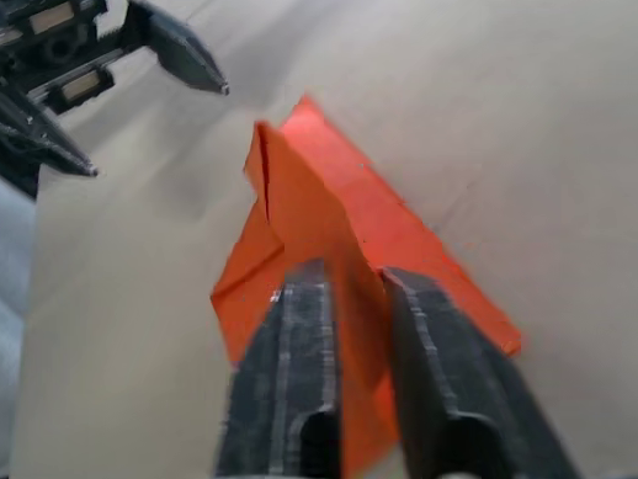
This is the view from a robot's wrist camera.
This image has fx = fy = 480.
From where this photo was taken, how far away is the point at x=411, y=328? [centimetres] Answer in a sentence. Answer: The point at x=411, y=328 sits 7.5 centimeters from the camera.
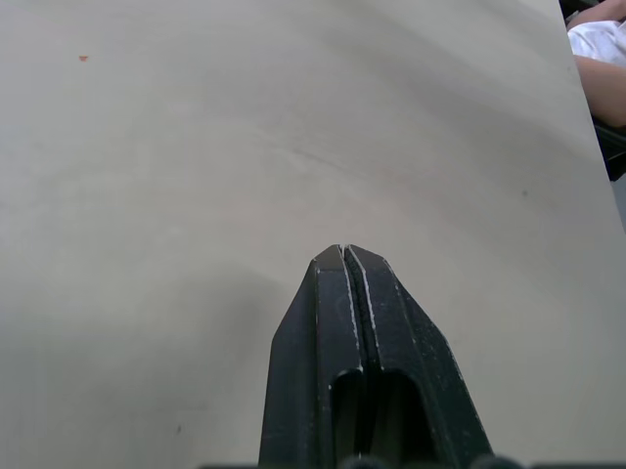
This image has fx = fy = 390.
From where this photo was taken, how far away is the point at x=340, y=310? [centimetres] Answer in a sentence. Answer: The point at x=340, y=310 sits 6.7 centimeters from the camera.
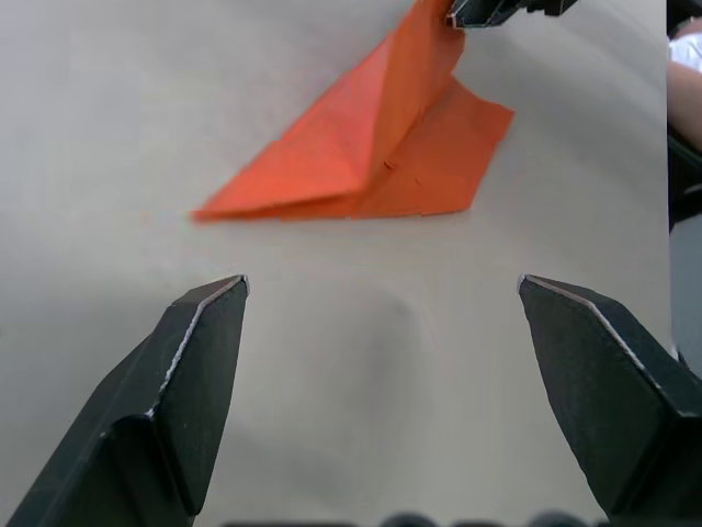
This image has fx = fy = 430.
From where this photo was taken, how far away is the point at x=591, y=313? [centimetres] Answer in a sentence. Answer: The point at x=591, y=313 sits 7.3 centimeters from the camera.
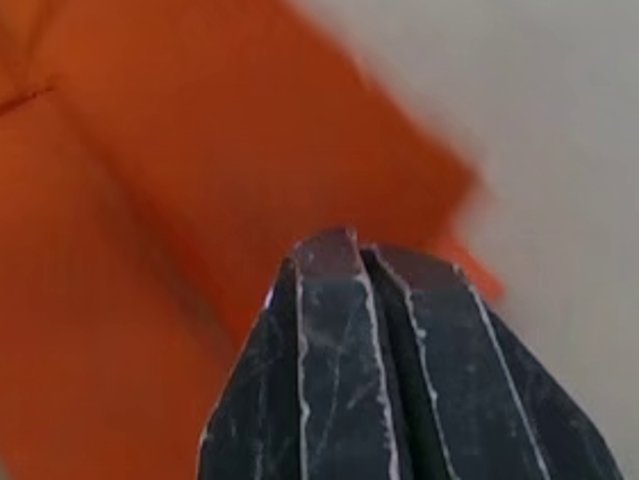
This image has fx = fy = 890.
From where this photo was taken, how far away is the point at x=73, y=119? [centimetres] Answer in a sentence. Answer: The point at x=73, y=119 sits 14.1 centimeters from the camera.
